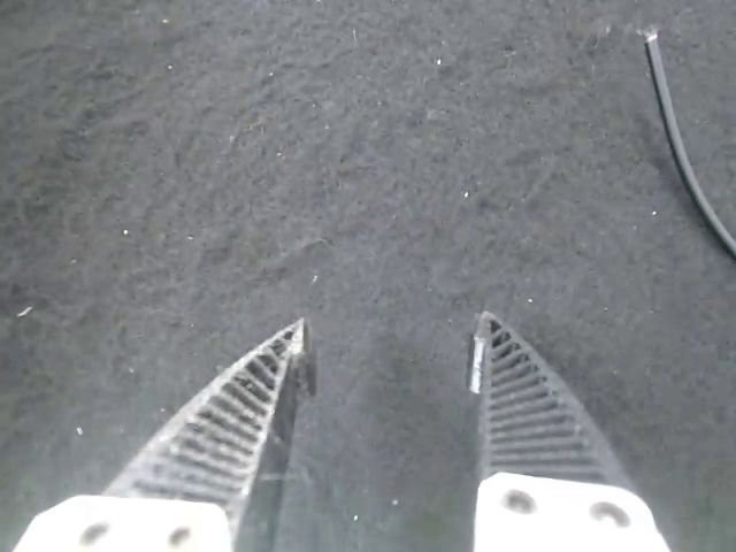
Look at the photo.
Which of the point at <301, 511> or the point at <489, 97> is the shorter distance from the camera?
The point at <301, 511>.
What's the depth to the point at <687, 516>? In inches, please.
Approximately 6 inches.
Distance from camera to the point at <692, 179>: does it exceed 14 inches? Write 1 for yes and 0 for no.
0
